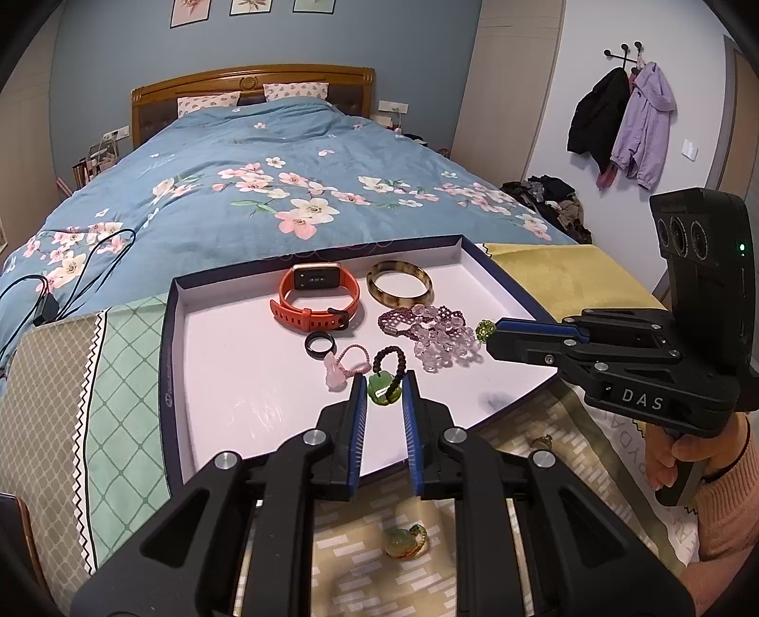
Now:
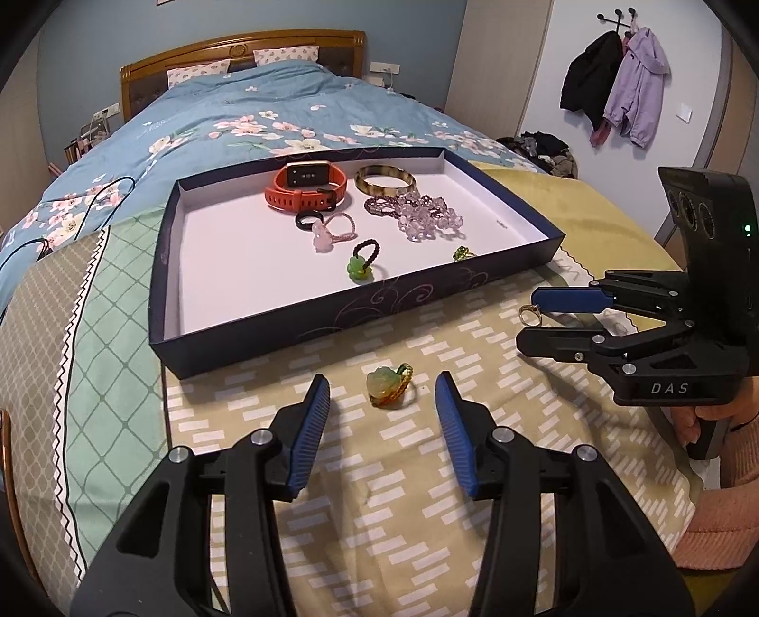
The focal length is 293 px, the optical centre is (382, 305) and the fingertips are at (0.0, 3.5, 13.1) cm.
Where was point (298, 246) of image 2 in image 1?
[309, 377]
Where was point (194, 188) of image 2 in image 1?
[193, 287]
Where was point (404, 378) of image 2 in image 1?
[419, 543]
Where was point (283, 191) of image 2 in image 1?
[291, 309]
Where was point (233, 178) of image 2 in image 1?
[235, 278]
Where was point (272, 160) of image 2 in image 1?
[278, 257]
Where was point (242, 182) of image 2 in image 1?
[245, 281]
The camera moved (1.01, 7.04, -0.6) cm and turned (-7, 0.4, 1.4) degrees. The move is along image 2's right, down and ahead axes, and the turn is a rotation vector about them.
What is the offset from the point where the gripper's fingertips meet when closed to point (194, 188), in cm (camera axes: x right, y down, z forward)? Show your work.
Match in image 1: (193, 287)
Lens distortion: too large to triangulate
Depth ~ 21.0 cm
Right of the camera ~ -17.1 cm
Down from the camera ~ -10.7 cm
Offset = (right, down, depth) - fingertips = (-17.1, -10.7, 21.0) - (0.0, 3.5, 13.1) = (-17.1, -14.2, 7.9) cm
If I closed now, would that point be between the fingertips? no
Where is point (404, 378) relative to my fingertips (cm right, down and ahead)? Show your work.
Match in image 1: (419, 543)
Lens distortion: too large to triangulate
Depth ~ 13.1 cm
Right of the camera = (x - centre x) * depth / focal length = (404 - 382) * 13.1 / 293 = 1.0 cm
Down from the camera = (y - centre y) * depth / focal length = (378 - 305) * 13.1 / 293 = 3.3 cm
Offset = (right, down, depth) - fingertips = (1.0, 3.3, 13.1) - (0.0, 3.5, 13.1) = (1.0, -0.2, 0.0) cm
If I closed now, would that point be between the fingertips? yes
